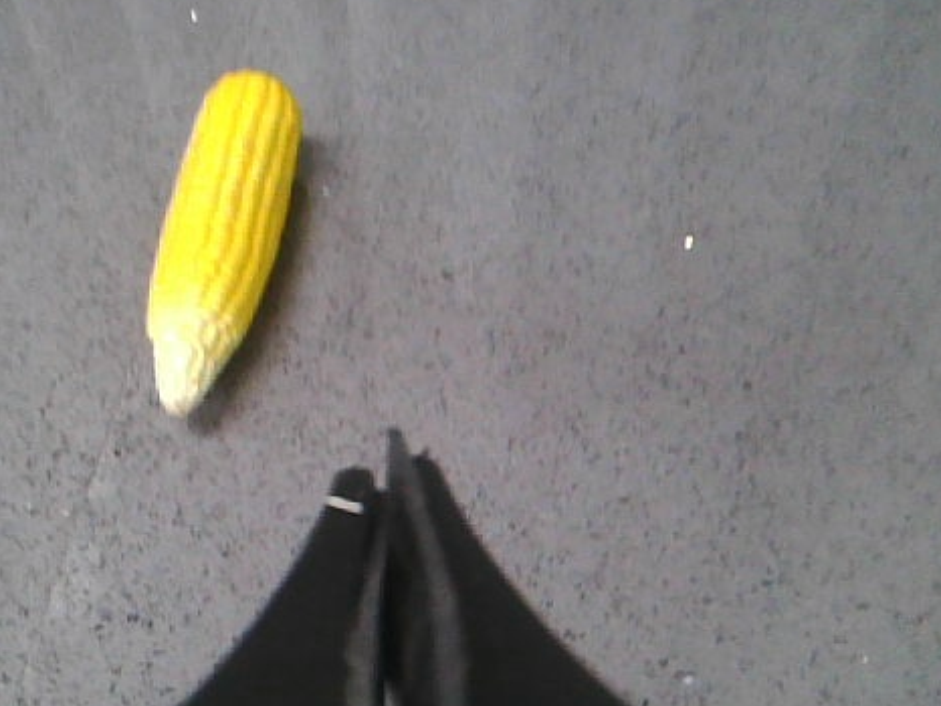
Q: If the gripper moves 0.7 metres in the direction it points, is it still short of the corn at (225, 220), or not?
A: nope
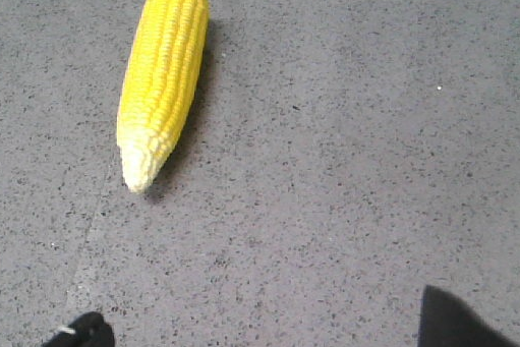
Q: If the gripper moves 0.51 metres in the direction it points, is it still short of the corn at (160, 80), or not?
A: nope
